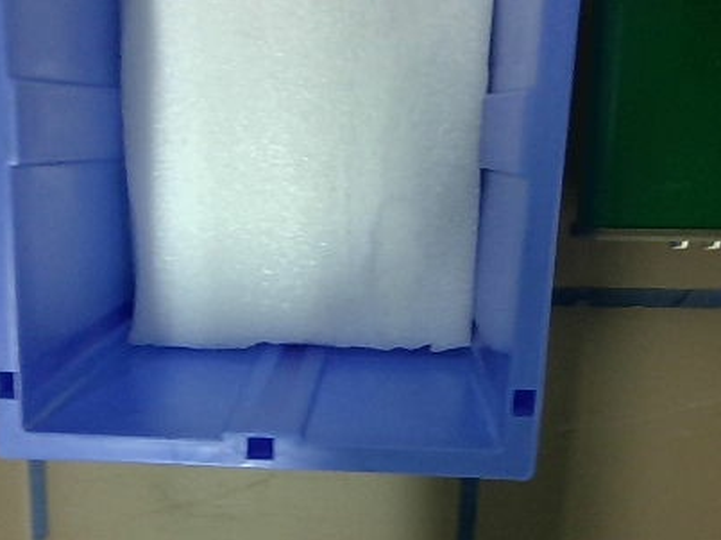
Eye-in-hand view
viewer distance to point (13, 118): 29.1 cm
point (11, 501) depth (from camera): 45.6 cm
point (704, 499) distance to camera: 44.9 cm
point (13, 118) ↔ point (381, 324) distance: 19.1 cm
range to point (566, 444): 44.5 cm
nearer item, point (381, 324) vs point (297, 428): Point (297, 428)
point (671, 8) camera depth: 34.0 cm
